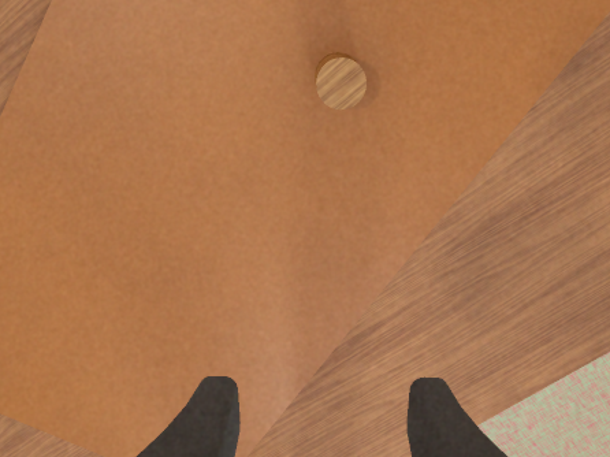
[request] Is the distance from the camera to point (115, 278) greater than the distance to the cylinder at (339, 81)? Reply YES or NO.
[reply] YES
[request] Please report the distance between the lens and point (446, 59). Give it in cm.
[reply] It's roughly 29.1cm from the lens.
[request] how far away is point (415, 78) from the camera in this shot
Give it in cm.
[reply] 29.5cm or so.
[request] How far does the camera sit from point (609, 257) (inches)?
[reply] Roughly 13.4in.
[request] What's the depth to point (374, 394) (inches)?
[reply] That's 15.0in.
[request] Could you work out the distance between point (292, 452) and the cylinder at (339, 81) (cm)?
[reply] I get 27.1cm.
